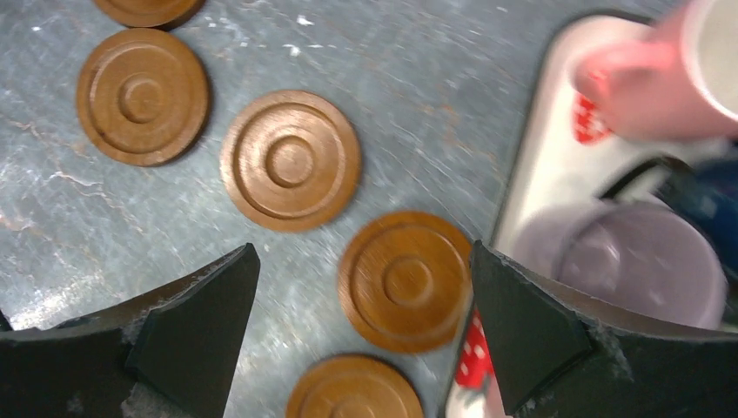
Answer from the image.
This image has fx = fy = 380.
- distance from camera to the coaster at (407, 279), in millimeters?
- 291 millimeters
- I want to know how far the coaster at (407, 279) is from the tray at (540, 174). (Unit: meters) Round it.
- 0.13 meters
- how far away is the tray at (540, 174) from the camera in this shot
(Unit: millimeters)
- 285 millimeters
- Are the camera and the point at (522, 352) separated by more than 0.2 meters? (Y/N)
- N
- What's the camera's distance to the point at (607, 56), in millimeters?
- 198 millimeters
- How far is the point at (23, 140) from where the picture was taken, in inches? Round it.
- 12 inches
